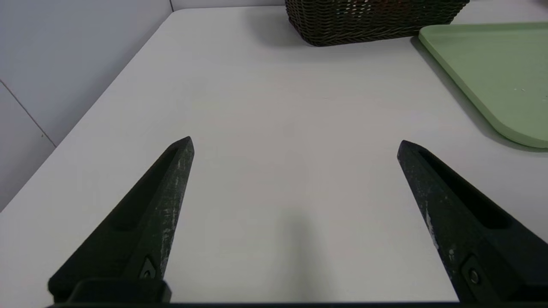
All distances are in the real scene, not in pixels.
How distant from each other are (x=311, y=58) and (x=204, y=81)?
0.489 feet

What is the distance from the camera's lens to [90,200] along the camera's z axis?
0.726ft

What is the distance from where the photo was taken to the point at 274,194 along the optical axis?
218 mm

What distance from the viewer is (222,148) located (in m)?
0.259

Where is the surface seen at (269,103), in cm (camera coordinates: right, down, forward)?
(-0.4, -5.8, 30.8)

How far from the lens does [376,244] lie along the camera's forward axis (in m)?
0.185

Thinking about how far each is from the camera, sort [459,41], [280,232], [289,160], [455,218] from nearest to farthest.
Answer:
[455,218]
[280,232]
[289,160]
[459,41]

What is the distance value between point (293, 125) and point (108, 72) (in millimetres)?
278

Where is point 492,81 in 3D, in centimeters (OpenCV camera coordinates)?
(25.7, -8.7, 32.0)

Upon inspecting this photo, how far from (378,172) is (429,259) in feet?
0.253

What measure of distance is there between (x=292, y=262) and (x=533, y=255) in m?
0.132

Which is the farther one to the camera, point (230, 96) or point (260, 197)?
point (230, 96)

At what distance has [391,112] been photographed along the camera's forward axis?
28.8 cm

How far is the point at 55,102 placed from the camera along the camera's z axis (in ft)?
0.951

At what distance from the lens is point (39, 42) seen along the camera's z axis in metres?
0.272

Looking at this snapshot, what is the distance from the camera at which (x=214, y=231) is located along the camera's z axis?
197 millimetres

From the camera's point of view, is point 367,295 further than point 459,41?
No

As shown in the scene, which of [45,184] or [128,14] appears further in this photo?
[128,14]

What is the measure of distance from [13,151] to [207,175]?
0.179 m

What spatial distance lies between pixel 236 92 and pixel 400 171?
200mm

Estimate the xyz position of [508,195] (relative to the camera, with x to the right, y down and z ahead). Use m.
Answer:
(0.180, 0.030, 0.209)

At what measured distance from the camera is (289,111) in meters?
0.296

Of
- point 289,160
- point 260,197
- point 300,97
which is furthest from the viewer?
point 300,97
